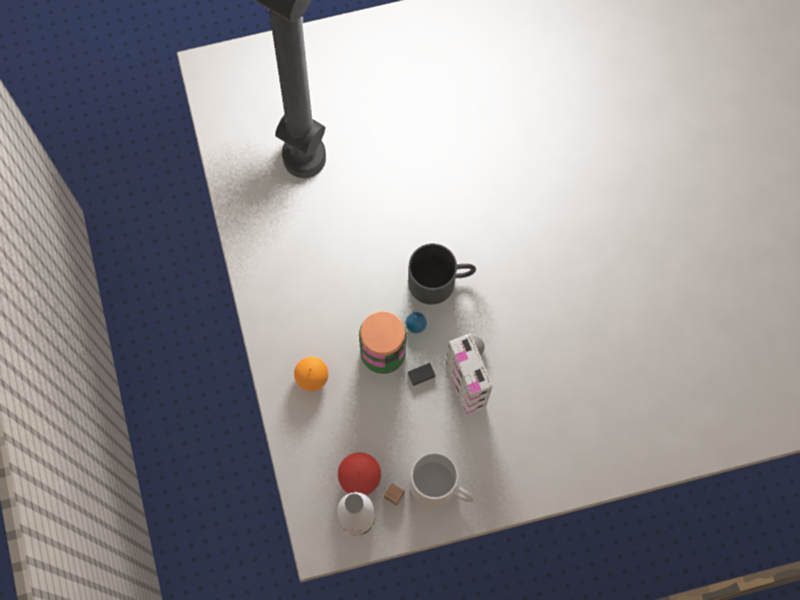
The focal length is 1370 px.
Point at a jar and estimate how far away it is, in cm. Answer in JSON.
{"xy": [382, 342], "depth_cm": 233.0}
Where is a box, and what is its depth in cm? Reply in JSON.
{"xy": [468, 374], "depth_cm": 228.2}
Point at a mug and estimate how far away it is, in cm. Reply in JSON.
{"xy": [436, 480], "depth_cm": 240.1}
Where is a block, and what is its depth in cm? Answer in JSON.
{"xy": [421, 374], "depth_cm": 244.3}
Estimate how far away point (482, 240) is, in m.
2.532
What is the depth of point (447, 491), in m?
2.396
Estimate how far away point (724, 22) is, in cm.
266.1
